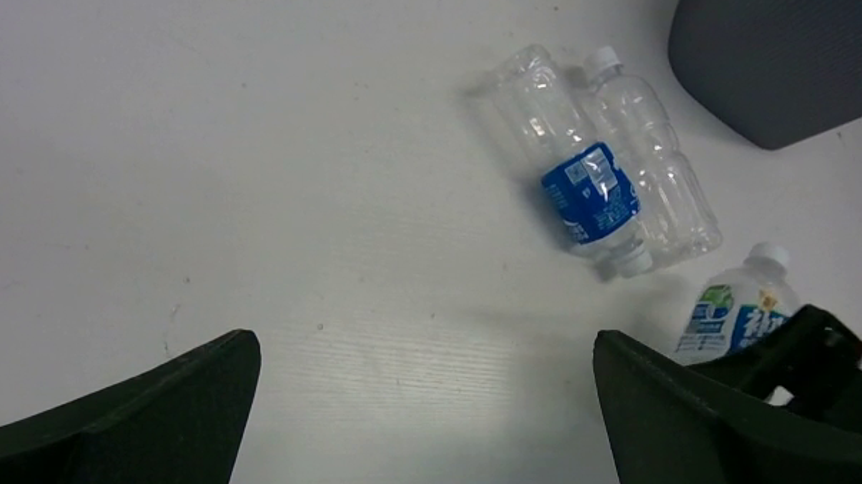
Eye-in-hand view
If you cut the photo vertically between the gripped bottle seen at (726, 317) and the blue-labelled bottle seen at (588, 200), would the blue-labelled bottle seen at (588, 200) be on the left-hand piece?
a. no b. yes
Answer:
b
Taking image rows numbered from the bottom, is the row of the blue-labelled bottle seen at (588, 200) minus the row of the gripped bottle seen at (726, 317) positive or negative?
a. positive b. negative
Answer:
a
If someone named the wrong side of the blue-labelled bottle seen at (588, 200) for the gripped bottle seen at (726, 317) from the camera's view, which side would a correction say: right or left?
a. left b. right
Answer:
b
